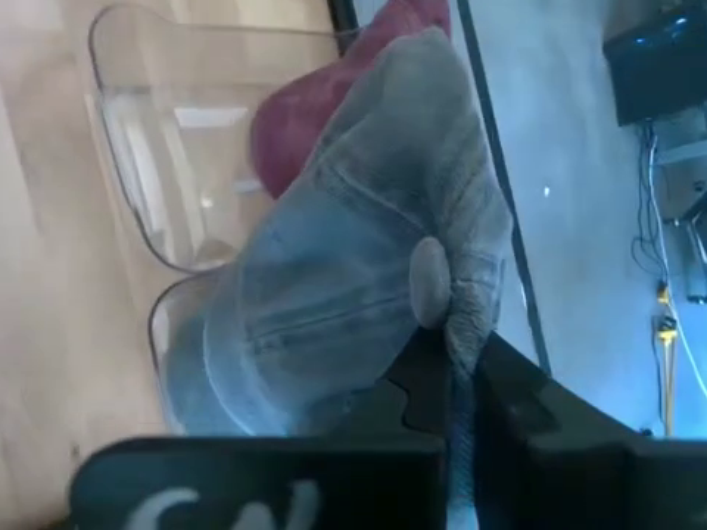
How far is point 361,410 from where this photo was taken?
0.215ft

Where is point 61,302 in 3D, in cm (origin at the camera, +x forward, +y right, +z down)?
(35.9, -20.7, 2.7)

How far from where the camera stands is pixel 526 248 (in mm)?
2036

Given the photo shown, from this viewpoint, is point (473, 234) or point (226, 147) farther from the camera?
point (226, 147)

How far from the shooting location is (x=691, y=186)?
2.922 meters

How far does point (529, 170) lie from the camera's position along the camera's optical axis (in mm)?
2101

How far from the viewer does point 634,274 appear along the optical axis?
2.505m

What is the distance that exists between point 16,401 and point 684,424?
3295mm

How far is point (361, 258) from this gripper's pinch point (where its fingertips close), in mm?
33

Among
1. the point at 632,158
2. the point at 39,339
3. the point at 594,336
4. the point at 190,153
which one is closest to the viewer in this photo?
the point at 39,339

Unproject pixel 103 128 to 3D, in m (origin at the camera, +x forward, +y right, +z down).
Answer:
(0.383, -0.190, -0.104)

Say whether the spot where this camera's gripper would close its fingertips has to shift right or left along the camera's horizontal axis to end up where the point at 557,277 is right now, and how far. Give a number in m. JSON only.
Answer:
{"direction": "right", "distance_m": 0.919}

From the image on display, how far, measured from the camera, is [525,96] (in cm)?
214.0

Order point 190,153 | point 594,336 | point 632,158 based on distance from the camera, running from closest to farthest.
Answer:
point 190,153 < point 594,336 < point 632,158

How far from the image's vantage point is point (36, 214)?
35.5 cm

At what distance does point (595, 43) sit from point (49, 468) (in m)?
3.001

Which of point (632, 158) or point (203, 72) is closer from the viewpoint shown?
point (203, 72)

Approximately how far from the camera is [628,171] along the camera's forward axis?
8.424 feet

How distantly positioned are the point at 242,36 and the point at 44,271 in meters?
0.261

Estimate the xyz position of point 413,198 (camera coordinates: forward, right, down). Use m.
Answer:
(0.114, 0.014, -0.016)

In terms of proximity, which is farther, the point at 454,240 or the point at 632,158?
the point at 632,158

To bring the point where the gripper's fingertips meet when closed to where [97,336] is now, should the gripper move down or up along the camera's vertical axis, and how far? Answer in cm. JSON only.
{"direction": "down", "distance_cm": 3.4}

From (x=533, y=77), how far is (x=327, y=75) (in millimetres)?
2116

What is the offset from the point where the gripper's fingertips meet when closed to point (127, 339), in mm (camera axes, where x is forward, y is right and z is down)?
(271, -191, 38)

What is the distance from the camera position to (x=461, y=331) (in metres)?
0.089

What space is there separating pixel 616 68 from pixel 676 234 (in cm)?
108.9

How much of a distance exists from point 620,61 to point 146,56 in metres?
2.893
